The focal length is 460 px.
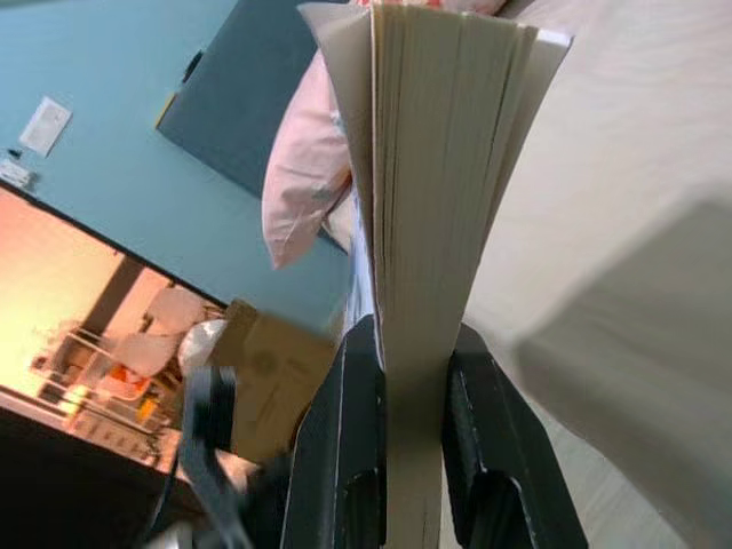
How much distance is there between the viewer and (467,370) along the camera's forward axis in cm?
7.7

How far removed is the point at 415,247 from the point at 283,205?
2.656 feet

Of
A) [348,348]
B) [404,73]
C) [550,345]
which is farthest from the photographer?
[550,345]

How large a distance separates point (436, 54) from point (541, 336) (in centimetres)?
20.9

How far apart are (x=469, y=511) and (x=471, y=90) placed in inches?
2.32

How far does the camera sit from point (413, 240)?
7.0cm

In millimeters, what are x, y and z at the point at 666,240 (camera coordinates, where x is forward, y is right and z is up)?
(201, 131, 13)

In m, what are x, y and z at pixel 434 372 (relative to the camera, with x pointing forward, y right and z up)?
(0.079, 0.012, -0.017)

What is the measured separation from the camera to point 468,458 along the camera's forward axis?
67 millimetres

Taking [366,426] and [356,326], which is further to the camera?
[356,326]

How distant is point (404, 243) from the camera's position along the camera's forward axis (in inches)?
2.75

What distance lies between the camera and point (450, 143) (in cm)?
6.6

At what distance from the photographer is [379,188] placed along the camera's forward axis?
6.7 centimetres

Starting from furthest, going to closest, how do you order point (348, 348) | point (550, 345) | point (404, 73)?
1. point (550, 345)
2. point (348, 348)
3. point (404, 73)

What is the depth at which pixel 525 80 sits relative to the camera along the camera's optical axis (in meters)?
0.06

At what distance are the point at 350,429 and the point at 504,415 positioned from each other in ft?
0.08

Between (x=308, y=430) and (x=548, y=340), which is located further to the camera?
(x=548, y=340)

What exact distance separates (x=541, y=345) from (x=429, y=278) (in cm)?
19.1

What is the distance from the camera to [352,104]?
65 millimetres

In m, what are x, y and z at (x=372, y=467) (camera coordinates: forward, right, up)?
(0.063, 0.001, -0.026)

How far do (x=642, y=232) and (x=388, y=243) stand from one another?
7.54 inches

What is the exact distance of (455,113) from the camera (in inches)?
2.52
